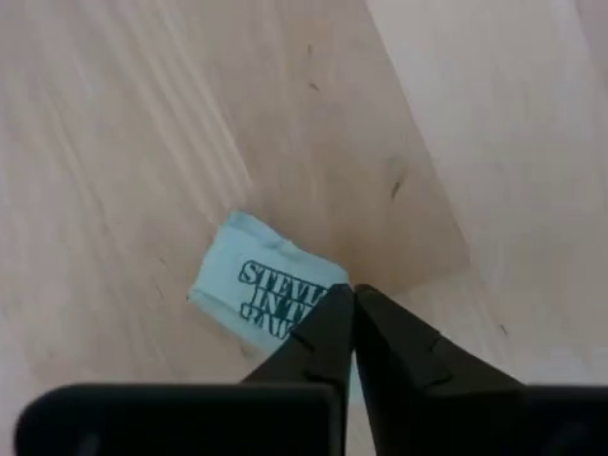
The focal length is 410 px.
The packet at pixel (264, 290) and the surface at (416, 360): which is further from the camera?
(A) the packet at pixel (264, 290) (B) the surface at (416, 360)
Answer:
A
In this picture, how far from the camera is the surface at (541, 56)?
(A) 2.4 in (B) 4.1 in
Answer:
B
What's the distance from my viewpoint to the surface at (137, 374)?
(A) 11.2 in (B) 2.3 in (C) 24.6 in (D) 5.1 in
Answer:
D
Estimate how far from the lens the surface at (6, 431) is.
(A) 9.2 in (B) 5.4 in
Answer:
B
